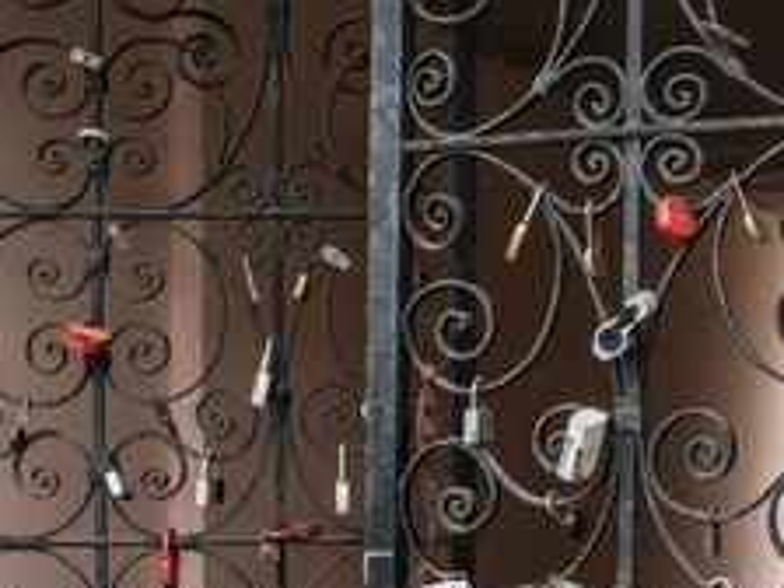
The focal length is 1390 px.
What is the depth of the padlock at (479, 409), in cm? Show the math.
Opposite edges: (478, 378), (477, 450)
Physical size ≈ 11.7 cm
Size in pixels = √((478 − 477)² + (450 − 378)²) = 72 px
Distance = focal length × physical size ÷ size in pixels = 1390 × 11.7 ÷ 72 = 225.9 cm
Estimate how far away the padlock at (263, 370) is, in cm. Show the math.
Opposite edges: (270, 338), (260, 410)
Physical size ≈ 15.3 cm
Size in pixels = √((270 − 260)² + (410 − 338)²) = 73 px
Distance = focal length × physical size ÷ size in pixels = 1390 × 15.3 ÷ 73 = 291.3 cm
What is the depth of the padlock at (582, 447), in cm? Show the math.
Opposite edges: (590, 407), (575, 487)
Physical size ≈ 12.3 cm
Size in pixels = √((590 − 575)² + (487 − 407)²) = 81 px
Distance = focal length × physical size ÷ size in pixels = 1390 × 12.3 ÷ 81 = 211.1 cm
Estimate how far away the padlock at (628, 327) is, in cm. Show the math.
Opposite edges: (593, 356), (656, 297)
Physical size ≈ 12.9 cm
Size in pixels = √((656 − 593)² + (356 − 297)²) = 86 px
Distance = focal length × physical size ÷ size in pixels = 1390 × 12.9 ÷ 86 = 208.5 cm
